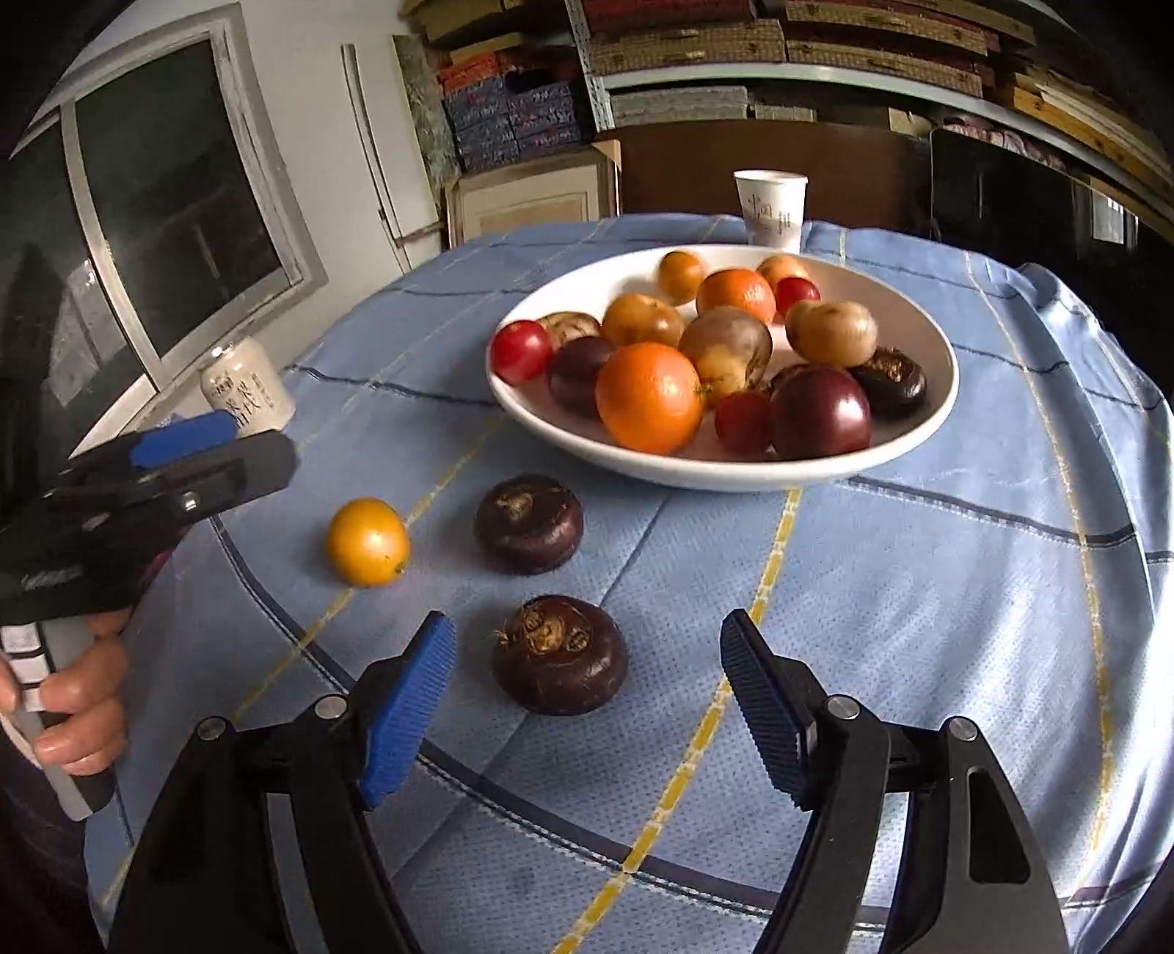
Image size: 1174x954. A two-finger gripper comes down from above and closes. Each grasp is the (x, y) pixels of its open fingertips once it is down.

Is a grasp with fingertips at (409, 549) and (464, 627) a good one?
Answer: No

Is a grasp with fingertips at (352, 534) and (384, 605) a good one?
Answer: Yes

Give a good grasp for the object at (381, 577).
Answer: [[334, 603], [435, 524]]

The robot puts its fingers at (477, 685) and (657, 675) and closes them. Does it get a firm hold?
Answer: Yes

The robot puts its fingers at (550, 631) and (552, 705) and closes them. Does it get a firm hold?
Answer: No

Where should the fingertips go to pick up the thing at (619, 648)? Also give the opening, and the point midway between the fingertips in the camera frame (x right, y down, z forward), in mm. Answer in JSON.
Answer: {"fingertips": [[481, 715], [646, 615]], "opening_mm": 62, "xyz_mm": [-8, 52, 135]}

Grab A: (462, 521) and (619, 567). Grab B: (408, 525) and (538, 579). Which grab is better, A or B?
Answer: A

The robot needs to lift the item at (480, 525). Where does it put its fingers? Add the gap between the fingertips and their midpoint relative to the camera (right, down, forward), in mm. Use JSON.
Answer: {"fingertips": [[462, 569], [607, 506]], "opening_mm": 62, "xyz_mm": [-21, 15, 173]}

